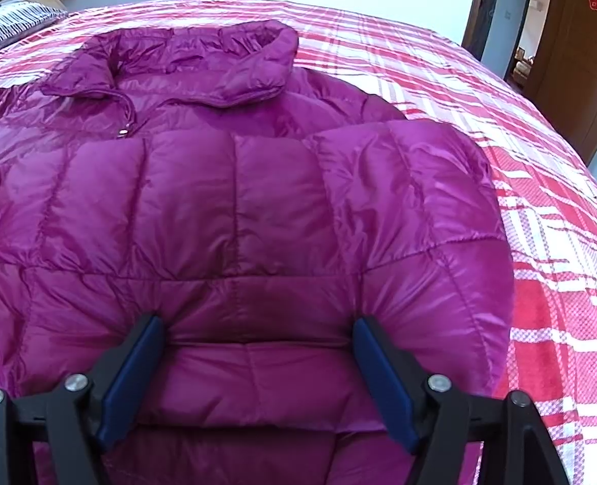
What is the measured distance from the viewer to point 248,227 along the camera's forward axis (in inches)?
4.84

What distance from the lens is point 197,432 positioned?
8.1 centimetres

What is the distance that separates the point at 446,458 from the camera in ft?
0.15

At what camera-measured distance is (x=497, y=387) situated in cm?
9.5

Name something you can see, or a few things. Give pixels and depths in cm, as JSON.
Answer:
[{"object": "jacket", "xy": [213, 209], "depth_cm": 12.5}]

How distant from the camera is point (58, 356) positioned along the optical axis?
78 millimetres

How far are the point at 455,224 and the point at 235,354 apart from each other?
4.19 inches

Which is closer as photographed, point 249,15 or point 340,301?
point 340,301

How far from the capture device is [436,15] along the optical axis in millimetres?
1458

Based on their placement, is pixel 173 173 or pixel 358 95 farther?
pixel 358 95

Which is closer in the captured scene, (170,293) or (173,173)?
(170,293)

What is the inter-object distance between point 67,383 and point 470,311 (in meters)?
0.14

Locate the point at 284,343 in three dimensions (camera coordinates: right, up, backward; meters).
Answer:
(-0.004, -0.035, -0.104)

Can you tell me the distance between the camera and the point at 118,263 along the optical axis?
0.10 meters

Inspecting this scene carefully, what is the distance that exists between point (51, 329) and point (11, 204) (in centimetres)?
7.5

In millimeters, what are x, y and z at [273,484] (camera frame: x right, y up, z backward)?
(-5, -75, -75)

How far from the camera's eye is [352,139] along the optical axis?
0.17 m

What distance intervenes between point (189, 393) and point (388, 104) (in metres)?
0.23
